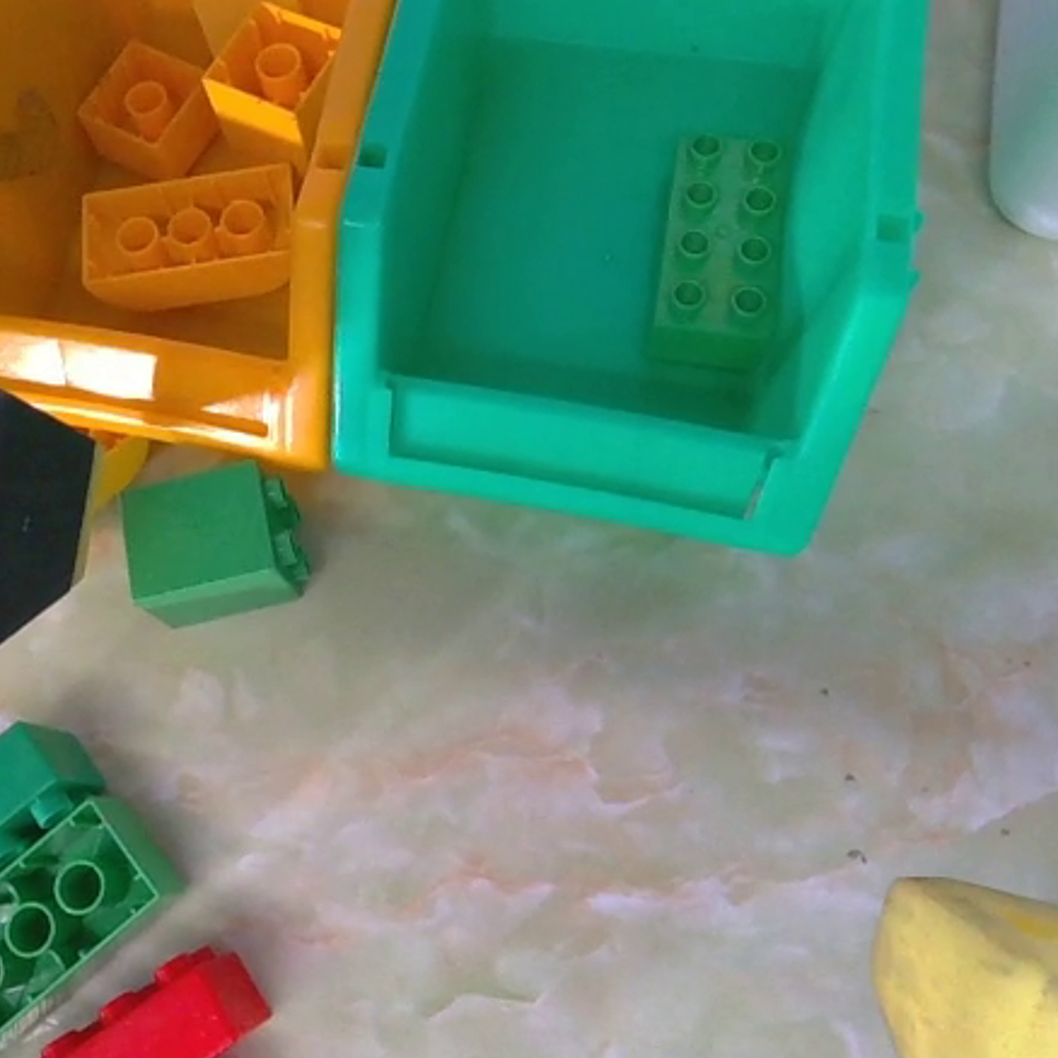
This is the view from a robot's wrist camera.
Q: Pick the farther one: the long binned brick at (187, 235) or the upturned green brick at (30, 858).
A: The long binned brick is the more distant one.
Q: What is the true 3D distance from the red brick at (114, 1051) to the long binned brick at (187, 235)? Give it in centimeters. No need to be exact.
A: Estimated: 22 cm.
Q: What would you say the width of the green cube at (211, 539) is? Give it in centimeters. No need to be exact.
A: About 5 cm.
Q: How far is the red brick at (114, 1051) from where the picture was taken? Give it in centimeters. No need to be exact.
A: The camera is 21 cm from the red brick at (114, 1051).
